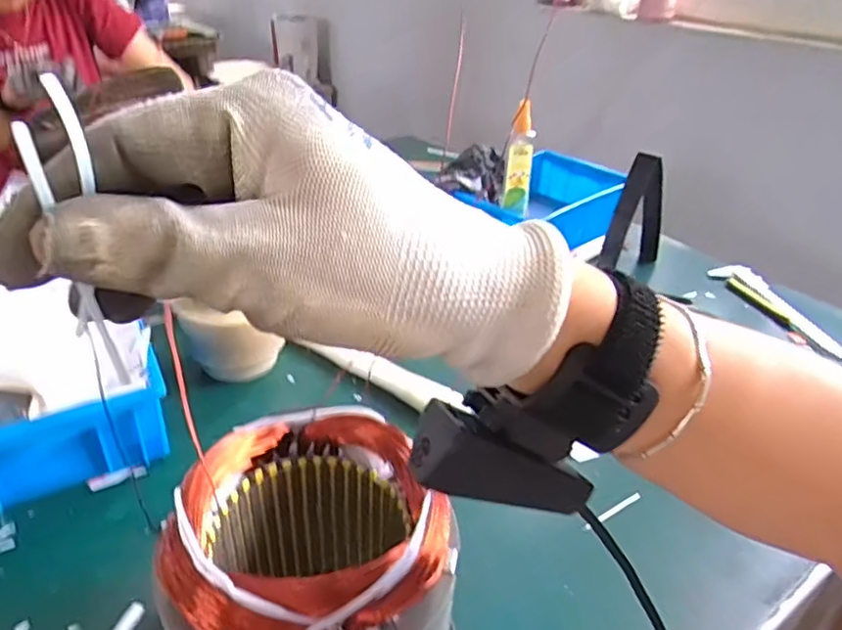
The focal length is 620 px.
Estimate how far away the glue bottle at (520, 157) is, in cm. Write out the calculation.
Opposite edges: (526, 98), (514, 212)
True span ≈ 17.1 cm
Apparent span = √((526 - 514)² + (212 - 98)²) = 115 px
Distance from the camera = focal length · true span / apparent span = 620 · 17.1 / 115 = 92.2 cm
